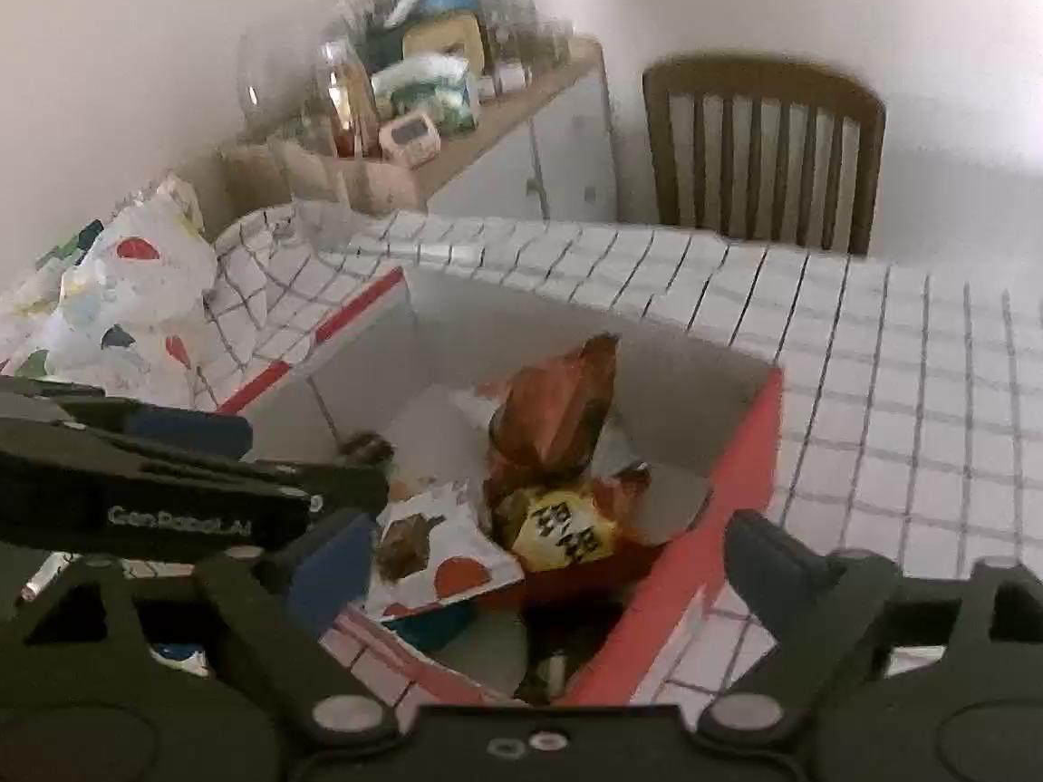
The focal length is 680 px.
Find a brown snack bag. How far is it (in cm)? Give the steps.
Location: (546, 425)
Edge pixels: (503, 403), (597, 439)
Apparent size = √((597 - 503)² + (439 - 403)²) = 101 px
Real size ≈ 5.3 cm
Depth = focal length × real size / apparent size = 680 × 5.3 / 101 = 35.7 cm
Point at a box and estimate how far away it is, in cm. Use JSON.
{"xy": [698, 409], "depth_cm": 36.5}
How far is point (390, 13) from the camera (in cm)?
101.6
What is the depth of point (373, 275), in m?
0.662
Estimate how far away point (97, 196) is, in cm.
69.0
